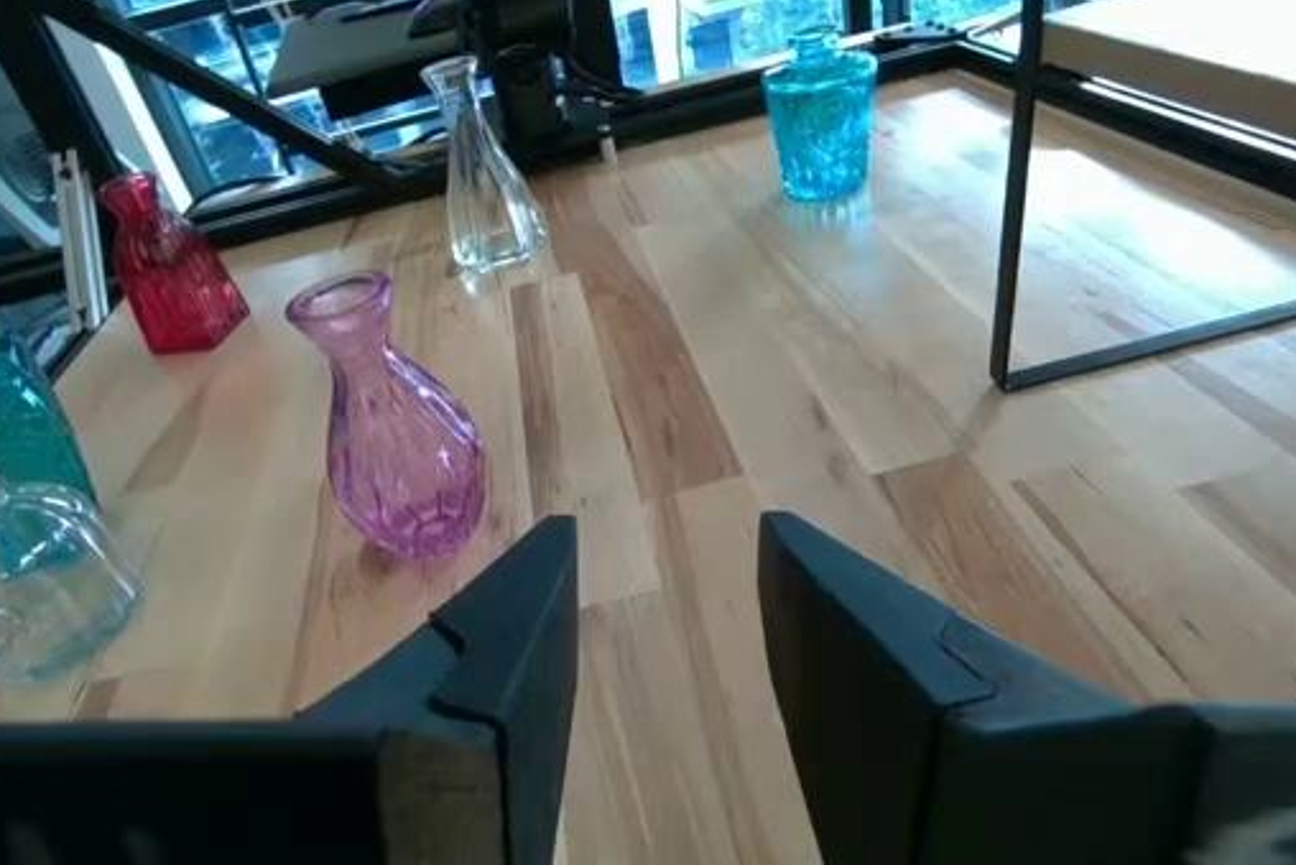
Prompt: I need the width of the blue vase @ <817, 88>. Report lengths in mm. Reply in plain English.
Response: From the image, the width of the blue vase @ <817, 88> is estimated at 63 mm.

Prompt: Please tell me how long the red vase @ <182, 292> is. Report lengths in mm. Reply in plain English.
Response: The true length of the red vase @ <182, 292>, not its pixel size, is 117 mm.

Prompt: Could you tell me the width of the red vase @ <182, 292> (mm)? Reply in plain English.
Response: The red vase @ <182, 292> has a width of 60 mm.

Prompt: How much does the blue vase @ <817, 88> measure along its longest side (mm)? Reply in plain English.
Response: Physically, the blue vase @ <817, 88> is about 104 mm in length.

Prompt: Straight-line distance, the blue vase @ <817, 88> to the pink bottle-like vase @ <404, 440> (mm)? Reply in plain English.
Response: The distance of the blue vase @ <817, 88> from the pink bottle-like vase @ <404, 440> is about 352 mm.

